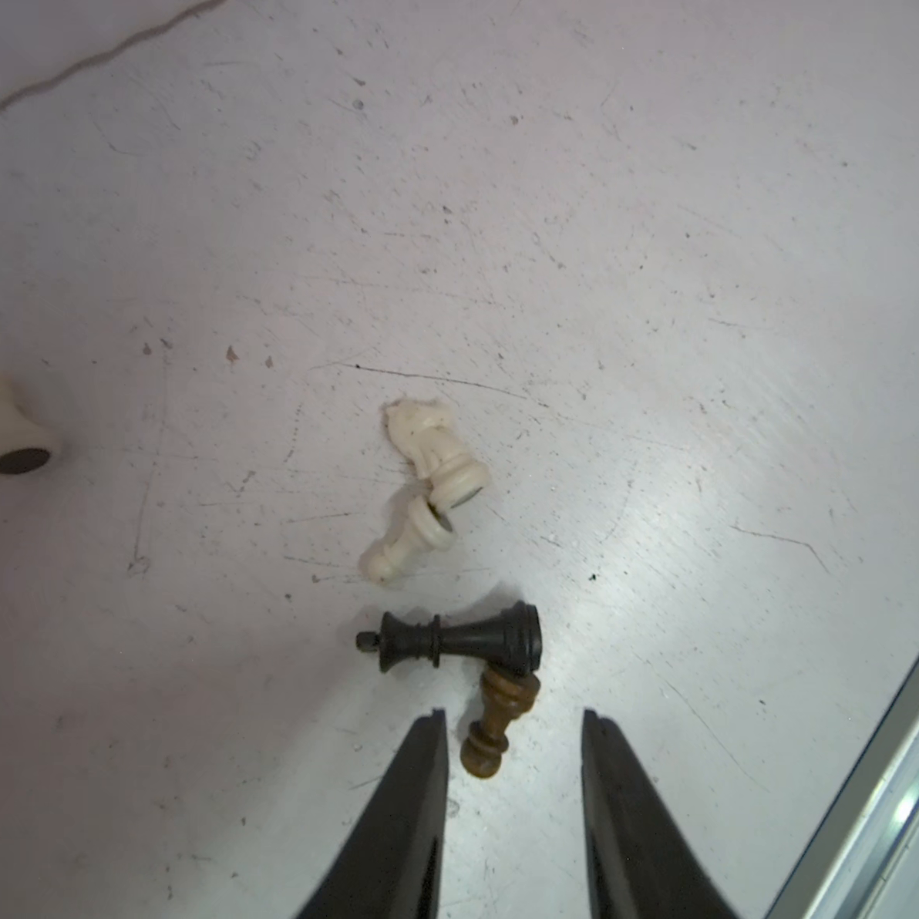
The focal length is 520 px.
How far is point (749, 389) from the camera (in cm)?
16.4
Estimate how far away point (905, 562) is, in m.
0.172
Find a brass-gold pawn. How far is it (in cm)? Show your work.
Position in the image: (509, 691)
Edge pixels: (483, 778), (512, 674)
Apparent span = sqrt((512 - 483)^2 + (778 - 674)^2) = 108 px
Physical span ≈ 2.8 cm
Depth = focal length * physical span / apparent span = 520 * 2.8 / 108 = 13.5 cm
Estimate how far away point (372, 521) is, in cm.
14.1
